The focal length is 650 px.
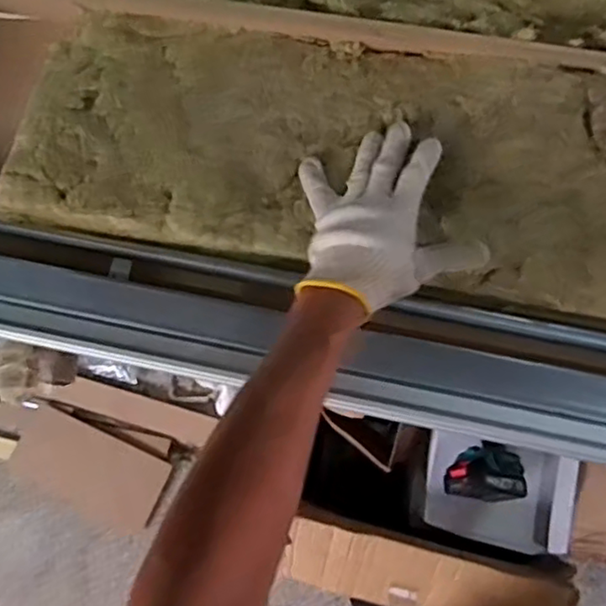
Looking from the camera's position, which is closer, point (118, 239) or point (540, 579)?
point (118, 239)

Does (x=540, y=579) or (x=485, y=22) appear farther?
(x=540, y=579)

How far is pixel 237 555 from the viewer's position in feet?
1.217

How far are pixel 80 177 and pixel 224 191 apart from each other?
0.134 metres

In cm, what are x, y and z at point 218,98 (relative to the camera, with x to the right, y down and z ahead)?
(-8.2, -20.4, 62.9)

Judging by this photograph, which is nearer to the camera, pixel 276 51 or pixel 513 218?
pixel 513 218

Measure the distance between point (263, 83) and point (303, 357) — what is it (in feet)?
1.035

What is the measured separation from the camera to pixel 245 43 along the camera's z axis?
2.121 ft

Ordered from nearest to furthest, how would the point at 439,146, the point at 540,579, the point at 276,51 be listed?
the point at 439,146, the point at 276,51, the point at 540,579

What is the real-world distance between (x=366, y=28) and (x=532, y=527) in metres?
0.798

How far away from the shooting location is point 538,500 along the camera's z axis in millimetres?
1023

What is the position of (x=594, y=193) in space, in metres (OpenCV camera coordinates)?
(0.271, -0.102, 0.576)

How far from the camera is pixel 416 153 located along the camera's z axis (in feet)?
1.885

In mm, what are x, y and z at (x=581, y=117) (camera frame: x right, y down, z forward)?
(265, -177, 584)

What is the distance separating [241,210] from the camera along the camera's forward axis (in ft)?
1.976

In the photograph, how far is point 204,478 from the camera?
0.383 m

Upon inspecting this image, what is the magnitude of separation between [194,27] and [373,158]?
24.4 cm

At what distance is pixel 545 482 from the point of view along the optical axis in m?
1.022

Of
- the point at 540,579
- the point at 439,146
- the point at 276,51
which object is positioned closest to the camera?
the point at 439,146

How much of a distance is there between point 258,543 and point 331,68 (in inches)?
17.54

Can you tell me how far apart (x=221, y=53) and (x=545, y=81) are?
324 mm

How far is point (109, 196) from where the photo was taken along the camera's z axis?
598 mm

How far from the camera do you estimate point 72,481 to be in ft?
5.096
